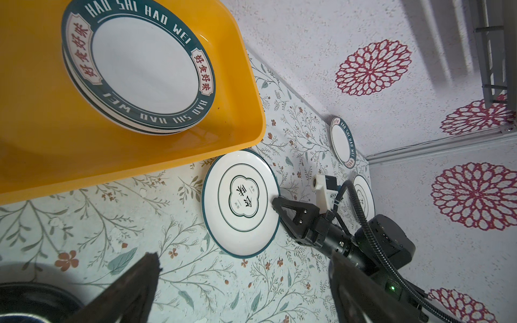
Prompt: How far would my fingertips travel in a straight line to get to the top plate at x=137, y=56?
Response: ~262 mm

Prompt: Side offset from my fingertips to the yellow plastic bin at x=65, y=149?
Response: left: 197 mm

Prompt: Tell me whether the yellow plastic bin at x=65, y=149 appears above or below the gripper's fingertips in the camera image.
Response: above

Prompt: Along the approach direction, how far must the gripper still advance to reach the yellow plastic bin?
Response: ~127 mm

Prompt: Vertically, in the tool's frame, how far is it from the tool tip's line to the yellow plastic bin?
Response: up: 7 mm

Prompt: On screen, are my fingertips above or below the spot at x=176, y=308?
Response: above

